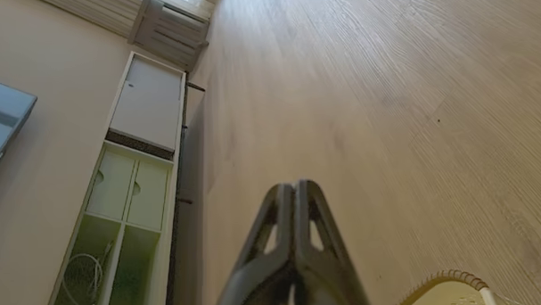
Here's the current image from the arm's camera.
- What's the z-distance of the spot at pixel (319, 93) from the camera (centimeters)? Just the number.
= 126
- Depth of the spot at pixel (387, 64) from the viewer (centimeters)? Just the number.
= 97
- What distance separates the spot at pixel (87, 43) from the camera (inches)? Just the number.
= 129
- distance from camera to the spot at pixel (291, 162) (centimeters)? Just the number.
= 129
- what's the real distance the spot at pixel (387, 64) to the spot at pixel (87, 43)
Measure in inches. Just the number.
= 113
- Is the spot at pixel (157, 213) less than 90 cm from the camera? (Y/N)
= N.
